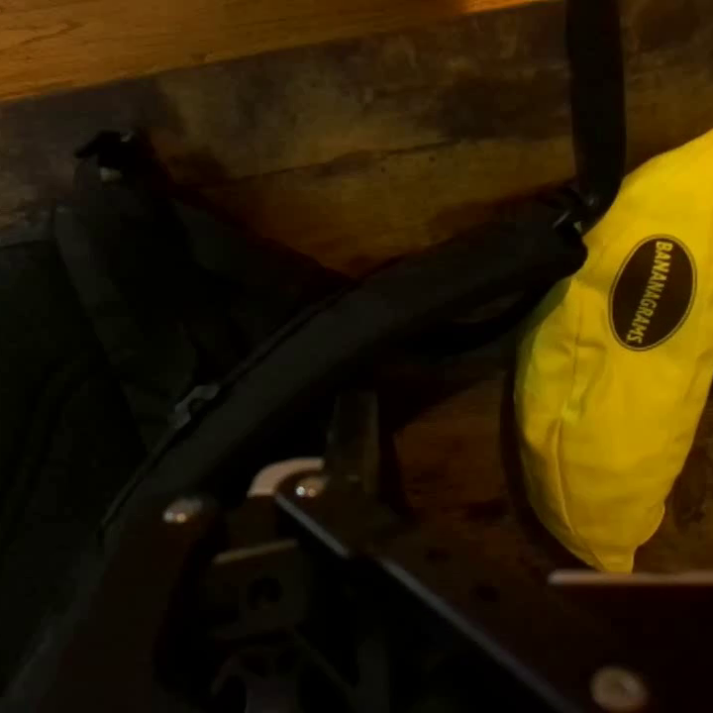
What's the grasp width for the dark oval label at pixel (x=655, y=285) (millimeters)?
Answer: 34 mm.
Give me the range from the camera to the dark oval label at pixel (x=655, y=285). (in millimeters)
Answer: 293 mm.
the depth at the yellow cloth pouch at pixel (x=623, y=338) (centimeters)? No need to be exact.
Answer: 30 cm.
